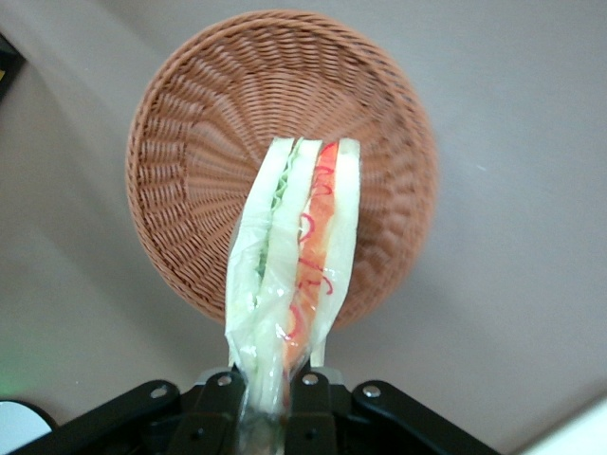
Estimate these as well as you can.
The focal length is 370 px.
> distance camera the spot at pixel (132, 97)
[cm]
41 cm
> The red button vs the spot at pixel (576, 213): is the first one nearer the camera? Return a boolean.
No red button in view, so I can't say.
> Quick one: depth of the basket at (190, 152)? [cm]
39 cm
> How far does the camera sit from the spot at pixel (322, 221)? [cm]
16 cm
